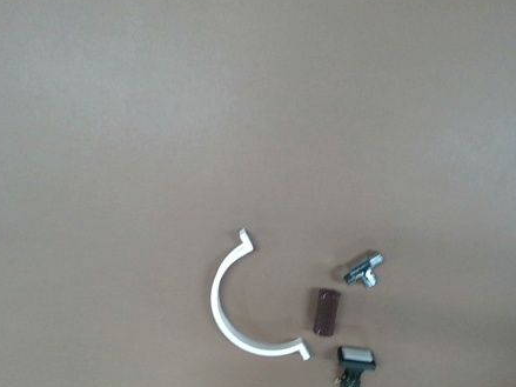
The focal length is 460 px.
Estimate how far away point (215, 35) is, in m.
0.562
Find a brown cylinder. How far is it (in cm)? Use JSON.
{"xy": [327, 306], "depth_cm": 61.3}
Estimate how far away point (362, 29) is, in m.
0.561
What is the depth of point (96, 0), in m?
0.552
